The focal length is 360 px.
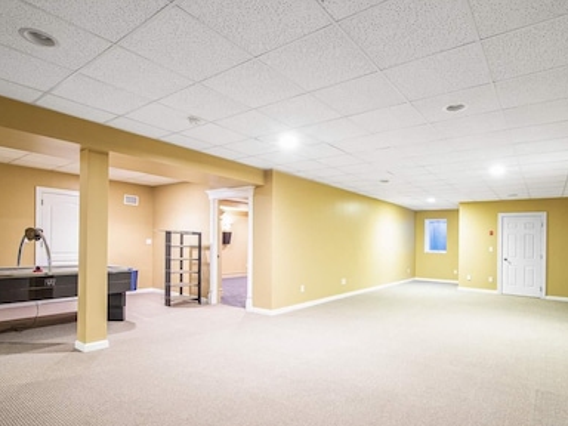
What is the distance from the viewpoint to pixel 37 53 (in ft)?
8.84

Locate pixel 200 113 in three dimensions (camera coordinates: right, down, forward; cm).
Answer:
(-82, -96, 372)

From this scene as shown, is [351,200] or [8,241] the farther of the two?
[351,200]

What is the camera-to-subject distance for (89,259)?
13.6 ft

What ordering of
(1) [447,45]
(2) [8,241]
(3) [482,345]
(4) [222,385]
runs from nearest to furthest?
(1) [447,45] → (4) [222,385] → (3) [482,345] → (2) [8,241]

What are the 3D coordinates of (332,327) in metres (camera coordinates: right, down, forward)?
(0.74, 1.77, 5.29)

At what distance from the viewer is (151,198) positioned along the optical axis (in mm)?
9189

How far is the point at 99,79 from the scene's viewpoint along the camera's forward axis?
120 inches

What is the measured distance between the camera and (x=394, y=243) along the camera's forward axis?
35.7ft

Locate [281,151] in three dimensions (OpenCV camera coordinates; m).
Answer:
(-0.02, -0.82, 5.15)

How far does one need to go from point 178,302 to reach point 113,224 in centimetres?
250

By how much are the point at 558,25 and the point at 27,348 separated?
5640 millimetres

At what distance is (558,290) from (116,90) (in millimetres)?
9949

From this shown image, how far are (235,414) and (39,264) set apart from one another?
6.28 m

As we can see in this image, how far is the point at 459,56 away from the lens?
2.54 meters

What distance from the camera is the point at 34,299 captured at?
14.7 ft

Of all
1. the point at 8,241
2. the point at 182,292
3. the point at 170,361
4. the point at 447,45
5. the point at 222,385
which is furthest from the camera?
the point at 182,292

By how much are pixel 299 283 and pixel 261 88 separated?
453 cm

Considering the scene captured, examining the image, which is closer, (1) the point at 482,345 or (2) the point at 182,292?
(1) the point at 482,345

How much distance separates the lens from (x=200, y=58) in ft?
8.77

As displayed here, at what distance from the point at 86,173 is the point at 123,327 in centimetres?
236

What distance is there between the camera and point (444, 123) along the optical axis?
3.86 metres

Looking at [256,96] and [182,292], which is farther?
[182,292]
